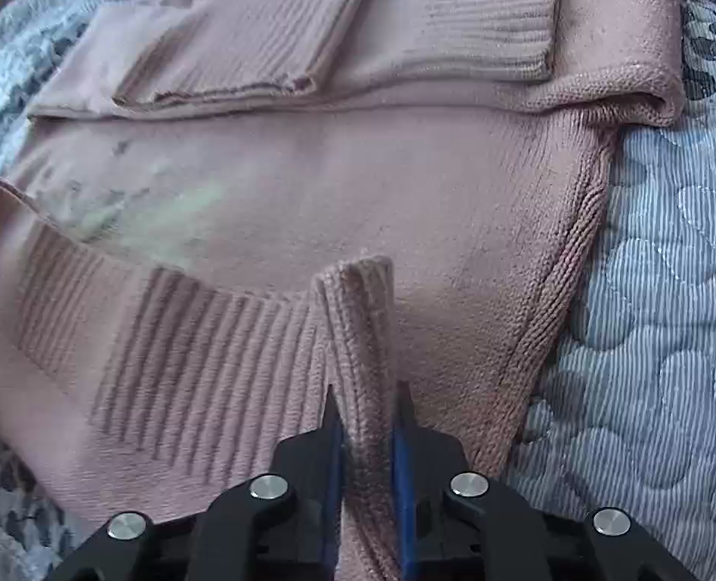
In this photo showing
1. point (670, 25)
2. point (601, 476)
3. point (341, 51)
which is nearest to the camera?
point (601, 476)

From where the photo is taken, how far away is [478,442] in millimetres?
125

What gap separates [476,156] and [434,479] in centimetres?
13.2

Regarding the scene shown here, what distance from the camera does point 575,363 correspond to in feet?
0.431

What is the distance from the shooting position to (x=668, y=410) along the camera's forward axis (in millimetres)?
114

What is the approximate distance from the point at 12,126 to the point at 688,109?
1.921 feet

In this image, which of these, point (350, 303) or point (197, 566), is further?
point (350, 303)

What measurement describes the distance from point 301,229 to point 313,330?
52 millimetres

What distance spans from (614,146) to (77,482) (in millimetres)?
266

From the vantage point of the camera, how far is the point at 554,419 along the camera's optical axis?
12.9 centimetres

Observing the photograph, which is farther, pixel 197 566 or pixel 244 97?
pixel 244 97

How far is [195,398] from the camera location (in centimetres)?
16.5

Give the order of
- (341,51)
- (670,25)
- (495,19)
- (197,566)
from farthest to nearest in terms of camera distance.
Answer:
1. (341,51)
2. (495,19)
3. (670,25)
4. (197,566)

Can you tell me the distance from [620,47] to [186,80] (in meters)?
0.241

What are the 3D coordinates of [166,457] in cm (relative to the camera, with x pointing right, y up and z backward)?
(-7.4, -6.5, -16.1)

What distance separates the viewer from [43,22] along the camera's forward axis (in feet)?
1.556

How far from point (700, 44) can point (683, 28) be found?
0.017 meters

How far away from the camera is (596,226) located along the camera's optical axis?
13.9cm

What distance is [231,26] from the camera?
27.0 centimetres

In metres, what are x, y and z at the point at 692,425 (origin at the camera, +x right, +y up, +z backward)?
(0.100, -0.041, -0.108)

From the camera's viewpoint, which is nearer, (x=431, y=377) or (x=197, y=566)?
(x=197, y=566)

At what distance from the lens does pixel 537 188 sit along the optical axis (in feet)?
0.504

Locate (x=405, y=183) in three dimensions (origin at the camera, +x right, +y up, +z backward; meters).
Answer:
(0.019, 0.044, -0.186)
